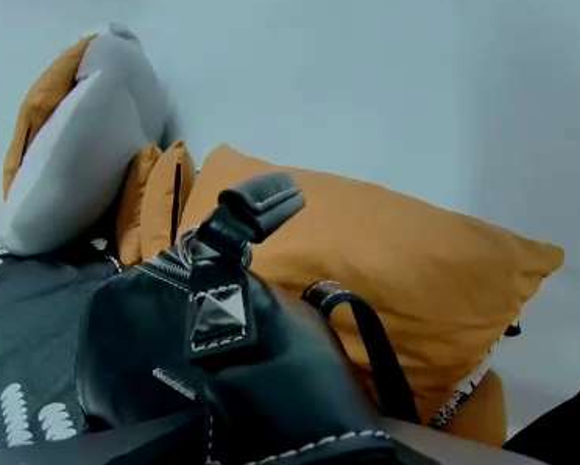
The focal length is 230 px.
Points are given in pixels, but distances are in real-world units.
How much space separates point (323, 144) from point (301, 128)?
57 millimetres

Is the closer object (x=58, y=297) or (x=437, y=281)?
(x=437, y=281)

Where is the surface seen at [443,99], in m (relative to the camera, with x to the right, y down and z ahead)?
(0.200, -0.185, 0.278)

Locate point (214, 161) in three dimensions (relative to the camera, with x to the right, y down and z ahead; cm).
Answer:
(-13.7, -13.4, 43.1)

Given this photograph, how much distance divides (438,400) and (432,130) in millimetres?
317

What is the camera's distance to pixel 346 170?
0.38 m

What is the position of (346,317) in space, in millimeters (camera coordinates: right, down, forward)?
(47, 67, 179)

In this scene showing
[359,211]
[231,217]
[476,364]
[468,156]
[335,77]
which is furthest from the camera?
[335,77]

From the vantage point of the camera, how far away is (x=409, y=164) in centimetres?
31.5

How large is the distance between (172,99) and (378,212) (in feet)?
2.62

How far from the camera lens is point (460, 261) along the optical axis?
0.16 meters

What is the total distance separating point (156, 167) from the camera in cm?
52.1

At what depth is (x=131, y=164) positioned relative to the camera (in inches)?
22.60

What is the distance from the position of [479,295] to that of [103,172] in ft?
2.40

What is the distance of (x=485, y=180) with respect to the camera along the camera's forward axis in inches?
10.03

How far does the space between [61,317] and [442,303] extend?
0.63m

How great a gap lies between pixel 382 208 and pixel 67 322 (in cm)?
57.8

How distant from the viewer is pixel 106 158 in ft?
1.64

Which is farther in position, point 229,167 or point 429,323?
point 229,167

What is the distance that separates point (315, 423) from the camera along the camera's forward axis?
56mm

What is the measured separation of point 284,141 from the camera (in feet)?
1.47

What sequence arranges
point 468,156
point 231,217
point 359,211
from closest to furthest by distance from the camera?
point 231,217 → point 359,211 → point 468,156

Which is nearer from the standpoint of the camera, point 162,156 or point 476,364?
point 476,364
